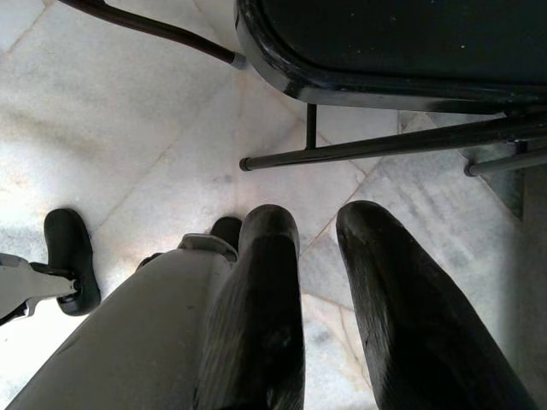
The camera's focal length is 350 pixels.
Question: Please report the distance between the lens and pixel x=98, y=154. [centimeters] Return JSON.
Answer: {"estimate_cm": 61.3}

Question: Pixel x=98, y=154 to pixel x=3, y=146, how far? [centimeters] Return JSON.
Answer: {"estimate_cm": 16.5}

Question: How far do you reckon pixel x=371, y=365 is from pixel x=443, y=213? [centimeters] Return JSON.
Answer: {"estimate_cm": 65.0}

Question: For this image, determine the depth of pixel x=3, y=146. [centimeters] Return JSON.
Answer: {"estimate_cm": 60.8}

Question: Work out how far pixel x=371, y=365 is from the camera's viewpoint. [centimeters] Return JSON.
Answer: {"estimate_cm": 7.5}

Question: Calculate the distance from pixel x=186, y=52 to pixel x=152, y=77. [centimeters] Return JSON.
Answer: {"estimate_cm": 7.5}

